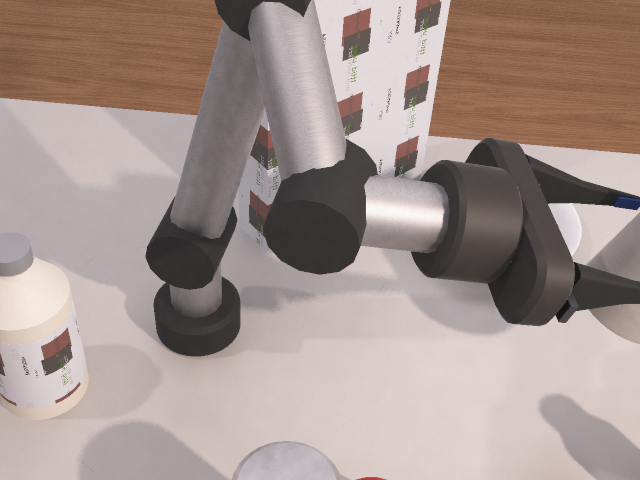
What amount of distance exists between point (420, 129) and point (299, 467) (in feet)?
1.434

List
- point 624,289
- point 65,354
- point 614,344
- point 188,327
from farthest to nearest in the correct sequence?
1. point 614,344
2. point 188,327
3. point 65,354
4. point 624,289

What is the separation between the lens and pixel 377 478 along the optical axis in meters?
0.595

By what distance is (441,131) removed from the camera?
2.413 metres

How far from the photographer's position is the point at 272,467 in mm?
514

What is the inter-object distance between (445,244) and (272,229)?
0.102m

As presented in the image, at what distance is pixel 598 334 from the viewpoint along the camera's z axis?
765mm

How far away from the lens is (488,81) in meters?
2.609

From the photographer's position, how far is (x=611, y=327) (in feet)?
1.950

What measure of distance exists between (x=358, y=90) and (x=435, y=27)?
9.3cm

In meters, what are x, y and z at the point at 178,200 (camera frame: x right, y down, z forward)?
(-0.103, -0.029, 0.636)

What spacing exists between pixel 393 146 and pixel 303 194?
397 millimetres

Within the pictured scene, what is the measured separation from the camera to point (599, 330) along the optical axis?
2.522 feet

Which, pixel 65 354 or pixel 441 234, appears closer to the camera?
pixel 441 234

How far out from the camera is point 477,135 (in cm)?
240.8

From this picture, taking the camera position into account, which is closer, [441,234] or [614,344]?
[441,234]

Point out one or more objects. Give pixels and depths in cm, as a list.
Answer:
- bottle (37, 335): 61.2 cm

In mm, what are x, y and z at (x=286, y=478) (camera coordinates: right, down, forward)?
(-19, 138, 509)
